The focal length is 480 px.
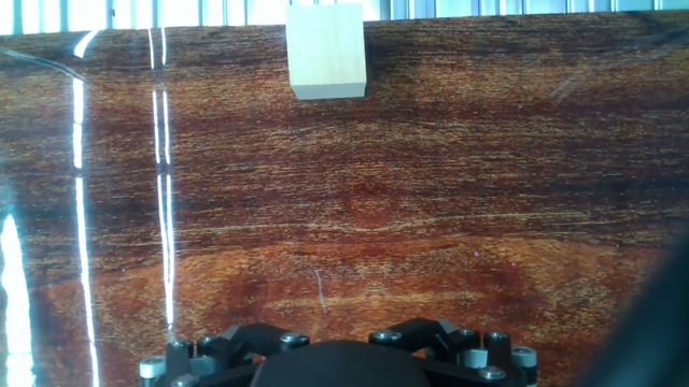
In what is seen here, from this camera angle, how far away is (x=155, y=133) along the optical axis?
0.417m

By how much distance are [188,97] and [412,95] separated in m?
0.193

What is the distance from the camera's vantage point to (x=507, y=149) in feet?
1.389

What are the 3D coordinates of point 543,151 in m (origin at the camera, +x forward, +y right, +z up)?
(0.424, 0.170, 0.033)

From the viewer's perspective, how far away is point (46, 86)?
1.361 ft

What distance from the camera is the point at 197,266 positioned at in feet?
1.369

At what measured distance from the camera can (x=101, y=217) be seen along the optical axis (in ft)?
1.364

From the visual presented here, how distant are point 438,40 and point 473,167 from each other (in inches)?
4.50

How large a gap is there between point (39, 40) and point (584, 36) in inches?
18.44

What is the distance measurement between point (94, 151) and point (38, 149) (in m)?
0.047

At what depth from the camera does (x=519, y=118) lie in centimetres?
42.4

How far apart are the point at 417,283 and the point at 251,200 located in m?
0.160

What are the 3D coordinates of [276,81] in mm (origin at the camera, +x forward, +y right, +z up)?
(420, -62, 93)

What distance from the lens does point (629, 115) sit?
42.5cm

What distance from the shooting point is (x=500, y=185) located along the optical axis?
42.3 centimetres

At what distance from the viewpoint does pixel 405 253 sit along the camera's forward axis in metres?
0.421

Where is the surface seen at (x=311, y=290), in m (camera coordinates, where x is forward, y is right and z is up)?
(0.419, -0.031, -0.088)

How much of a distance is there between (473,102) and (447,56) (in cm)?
4.6
